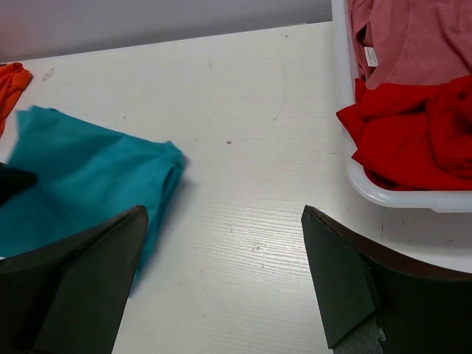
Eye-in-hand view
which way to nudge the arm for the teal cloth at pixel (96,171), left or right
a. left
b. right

a

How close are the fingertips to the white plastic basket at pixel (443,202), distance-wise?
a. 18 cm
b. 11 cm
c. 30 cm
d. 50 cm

a

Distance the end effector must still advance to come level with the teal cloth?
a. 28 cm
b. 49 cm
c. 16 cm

c

